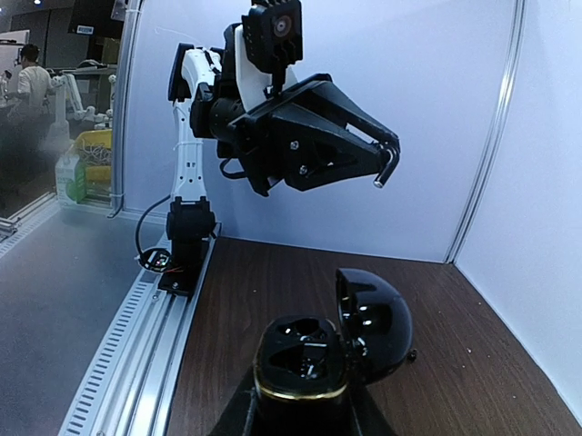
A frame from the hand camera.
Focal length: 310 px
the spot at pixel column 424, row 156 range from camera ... 0.78m
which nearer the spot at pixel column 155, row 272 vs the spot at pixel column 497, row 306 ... the spot at pixel column 155, row 272
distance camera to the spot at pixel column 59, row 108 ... 0.99m
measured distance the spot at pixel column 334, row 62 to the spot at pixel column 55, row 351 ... 0.79m
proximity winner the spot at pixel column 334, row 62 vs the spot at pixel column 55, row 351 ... the spot at pixel column 55, row 351
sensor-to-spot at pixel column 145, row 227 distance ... 0.71m
